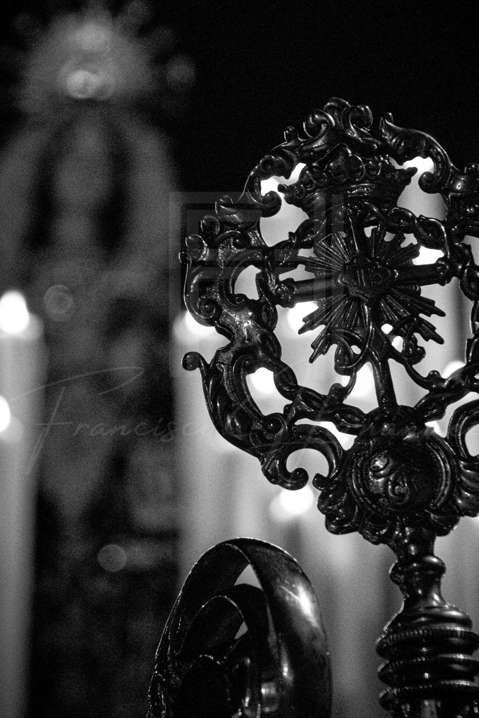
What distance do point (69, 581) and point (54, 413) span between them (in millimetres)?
389

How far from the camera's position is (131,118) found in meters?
2.80

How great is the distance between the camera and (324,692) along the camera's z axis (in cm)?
42

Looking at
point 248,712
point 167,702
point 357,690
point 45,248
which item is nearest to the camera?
point 248,712

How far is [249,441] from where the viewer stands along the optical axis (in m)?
0.52

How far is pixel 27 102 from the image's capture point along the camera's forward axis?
2.77 m

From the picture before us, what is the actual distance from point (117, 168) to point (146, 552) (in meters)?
1.02

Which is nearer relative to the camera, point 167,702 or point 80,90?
point 167,702

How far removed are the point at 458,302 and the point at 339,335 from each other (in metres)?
2.09

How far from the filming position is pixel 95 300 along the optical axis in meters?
2.63

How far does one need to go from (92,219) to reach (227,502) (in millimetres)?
827

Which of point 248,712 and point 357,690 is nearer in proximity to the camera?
point 248,712

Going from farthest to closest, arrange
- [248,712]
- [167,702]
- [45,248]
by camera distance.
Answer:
[45,248] → [167,702] → [248,712]

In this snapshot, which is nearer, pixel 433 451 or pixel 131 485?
pixel 433 451

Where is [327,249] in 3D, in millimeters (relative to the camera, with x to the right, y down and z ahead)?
(48, -60, 571)

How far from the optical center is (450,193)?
0.56 metres

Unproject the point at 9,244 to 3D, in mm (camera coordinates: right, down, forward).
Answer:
(-602, -300, 2743)

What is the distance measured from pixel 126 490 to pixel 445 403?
2045 mm

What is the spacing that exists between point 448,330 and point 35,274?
3.48 ft

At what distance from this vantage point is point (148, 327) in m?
2.58

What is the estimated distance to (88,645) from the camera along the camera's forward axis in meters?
2.34

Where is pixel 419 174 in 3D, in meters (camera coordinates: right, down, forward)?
(0.10, -0.10, 0.59)

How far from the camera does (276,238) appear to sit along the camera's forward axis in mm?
2489
